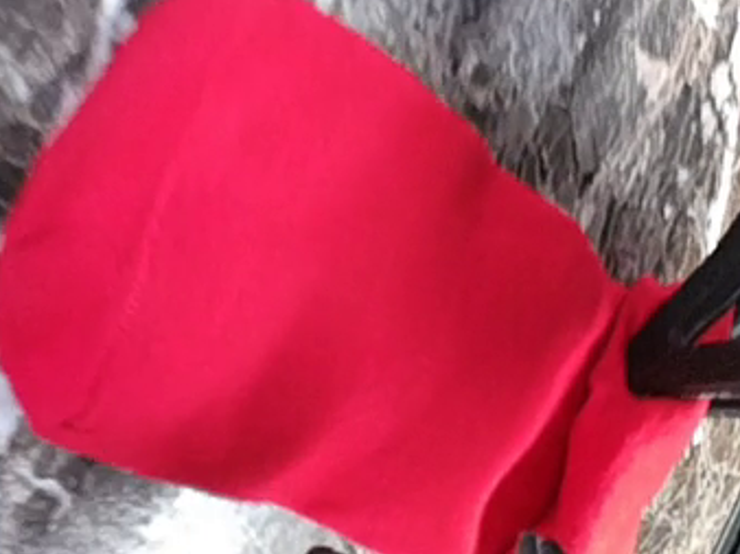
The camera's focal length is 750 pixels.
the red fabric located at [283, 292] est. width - 8 cm
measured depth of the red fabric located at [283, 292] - 12 cm
